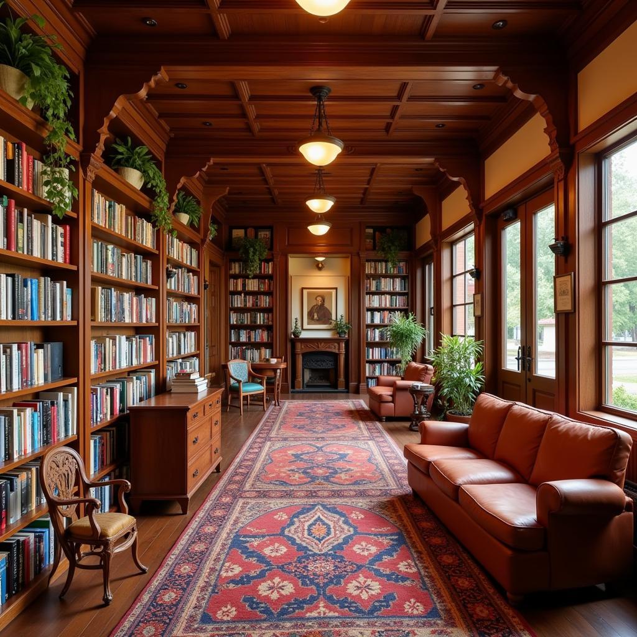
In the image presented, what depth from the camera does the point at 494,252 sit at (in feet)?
18.7

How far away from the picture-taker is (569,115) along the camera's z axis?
375cm

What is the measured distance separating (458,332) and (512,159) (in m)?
2.94

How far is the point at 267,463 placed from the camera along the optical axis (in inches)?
191

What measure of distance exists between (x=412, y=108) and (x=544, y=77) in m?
1.49

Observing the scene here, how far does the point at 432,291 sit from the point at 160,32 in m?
6.65

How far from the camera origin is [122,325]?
13.6 ft

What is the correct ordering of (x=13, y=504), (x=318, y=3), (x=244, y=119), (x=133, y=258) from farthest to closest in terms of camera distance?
(x=244, y=119)
(x=133, y=258)
(x=13, y=504)
(x=318, y=3)

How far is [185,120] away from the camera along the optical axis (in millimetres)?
5133

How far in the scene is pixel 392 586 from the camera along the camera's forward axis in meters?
2.57

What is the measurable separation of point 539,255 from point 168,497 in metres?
4.17

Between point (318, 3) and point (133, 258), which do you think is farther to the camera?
point (133, 258)

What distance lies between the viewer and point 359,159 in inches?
234

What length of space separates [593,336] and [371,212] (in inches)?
253

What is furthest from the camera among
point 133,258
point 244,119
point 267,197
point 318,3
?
point 267,197

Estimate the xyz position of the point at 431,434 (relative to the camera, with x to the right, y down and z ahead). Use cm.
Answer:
(97, 100, 399)

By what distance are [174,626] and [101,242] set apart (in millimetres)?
2768

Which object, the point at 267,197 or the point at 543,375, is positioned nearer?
the point at 543,375

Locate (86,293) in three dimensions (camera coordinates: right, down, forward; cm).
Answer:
(-163, -18, 326)

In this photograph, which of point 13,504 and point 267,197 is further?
point 267,197

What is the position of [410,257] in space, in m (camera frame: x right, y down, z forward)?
(1.91, -1.27, 9.59)

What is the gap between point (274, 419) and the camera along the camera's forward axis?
279 inches

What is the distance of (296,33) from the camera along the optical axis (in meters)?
3.56
